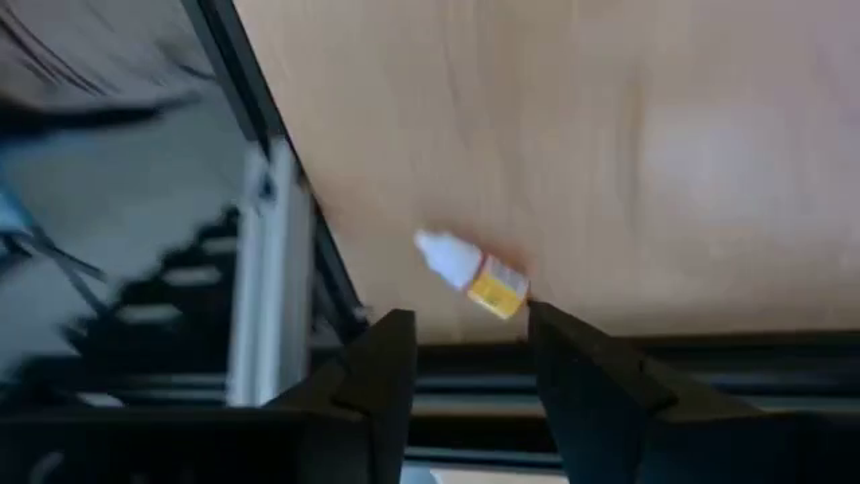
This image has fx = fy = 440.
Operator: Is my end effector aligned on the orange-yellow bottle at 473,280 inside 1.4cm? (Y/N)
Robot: N
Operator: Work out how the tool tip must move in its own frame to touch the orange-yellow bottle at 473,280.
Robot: right: 0.7cm, down: 2.6cm, forward: 7.7cm
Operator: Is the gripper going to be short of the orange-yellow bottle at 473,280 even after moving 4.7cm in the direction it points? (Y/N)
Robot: Y
